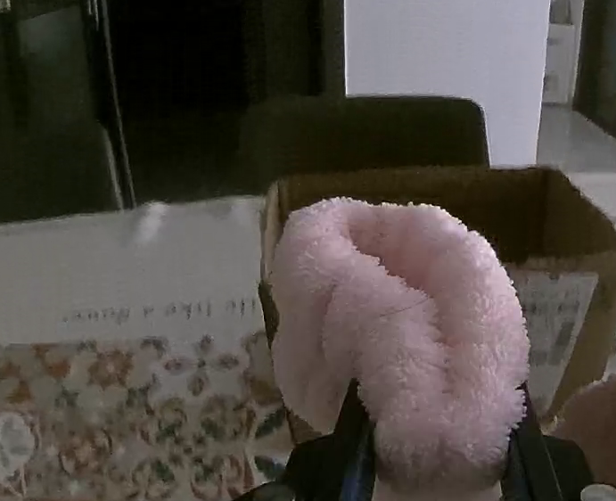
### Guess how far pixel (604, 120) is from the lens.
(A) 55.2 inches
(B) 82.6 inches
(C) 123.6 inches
C

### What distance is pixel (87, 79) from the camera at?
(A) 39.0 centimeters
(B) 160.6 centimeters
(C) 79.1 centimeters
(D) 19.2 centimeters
B

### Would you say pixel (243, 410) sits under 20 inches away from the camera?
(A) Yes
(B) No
A

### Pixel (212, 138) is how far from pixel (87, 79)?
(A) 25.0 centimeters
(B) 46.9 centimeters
B

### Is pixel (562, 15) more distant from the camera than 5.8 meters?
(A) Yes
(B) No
B

